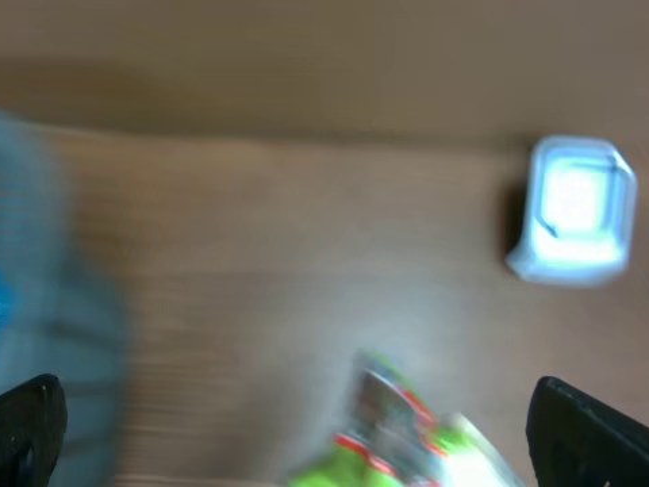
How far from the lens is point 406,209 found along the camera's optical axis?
524mm

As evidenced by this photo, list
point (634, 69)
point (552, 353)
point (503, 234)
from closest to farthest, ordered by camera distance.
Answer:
point (634, 69), point (552, 353), point (503, 234)

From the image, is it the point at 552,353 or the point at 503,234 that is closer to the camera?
the point at 552,353

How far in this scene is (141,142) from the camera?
1.717 feet

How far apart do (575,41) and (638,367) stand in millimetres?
341

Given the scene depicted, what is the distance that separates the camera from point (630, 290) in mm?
515

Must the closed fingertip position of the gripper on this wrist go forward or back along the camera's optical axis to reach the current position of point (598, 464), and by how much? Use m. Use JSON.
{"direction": "back", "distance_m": 0.022}

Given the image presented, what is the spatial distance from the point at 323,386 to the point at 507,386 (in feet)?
0.630

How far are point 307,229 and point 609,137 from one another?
37.6 cm

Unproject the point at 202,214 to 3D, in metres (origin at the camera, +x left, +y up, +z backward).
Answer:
(0.143, 0.034, -0.501)

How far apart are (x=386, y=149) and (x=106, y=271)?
358 mm

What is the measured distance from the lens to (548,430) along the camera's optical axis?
0.278 ft

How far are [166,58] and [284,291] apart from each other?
10.69 inches

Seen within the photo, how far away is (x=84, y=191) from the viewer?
49.8 cm

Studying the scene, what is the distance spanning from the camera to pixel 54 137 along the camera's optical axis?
1.696 ft

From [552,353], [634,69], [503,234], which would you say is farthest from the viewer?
[503,234]

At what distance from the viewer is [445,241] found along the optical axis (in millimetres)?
515

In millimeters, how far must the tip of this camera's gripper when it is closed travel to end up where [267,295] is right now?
389

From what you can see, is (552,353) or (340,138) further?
(340,138)

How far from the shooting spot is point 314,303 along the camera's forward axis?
18.91 inches

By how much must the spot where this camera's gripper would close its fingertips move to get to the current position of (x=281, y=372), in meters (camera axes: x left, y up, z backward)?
(0.037, -0.101, -0.361)

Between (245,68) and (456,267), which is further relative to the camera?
(456,267)

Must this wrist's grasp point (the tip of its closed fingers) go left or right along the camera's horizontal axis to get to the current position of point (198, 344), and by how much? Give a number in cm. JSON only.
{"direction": "left", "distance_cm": 12.6}

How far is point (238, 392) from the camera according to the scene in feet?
1.462

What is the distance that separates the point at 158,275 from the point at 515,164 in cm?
44.4

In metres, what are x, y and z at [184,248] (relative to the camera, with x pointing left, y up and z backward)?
(0.160, -0.005, -0.488)

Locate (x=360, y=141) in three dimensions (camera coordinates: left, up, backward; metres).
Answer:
(-0.043, 0.126, -0.547)
